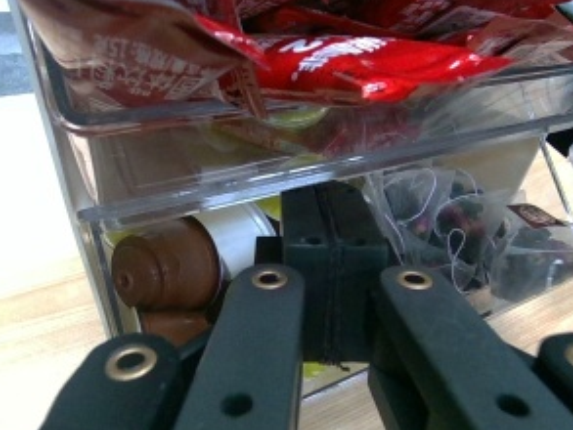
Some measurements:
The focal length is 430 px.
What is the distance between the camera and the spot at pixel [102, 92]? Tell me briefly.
The spot at pixel [102, 92] is at a depth of 6.6 centimeters.
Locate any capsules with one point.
[163, 270]
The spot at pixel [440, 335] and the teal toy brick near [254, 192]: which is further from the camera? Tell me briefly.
I'd need a view that shows the teal toy brick, and this one doesn't.
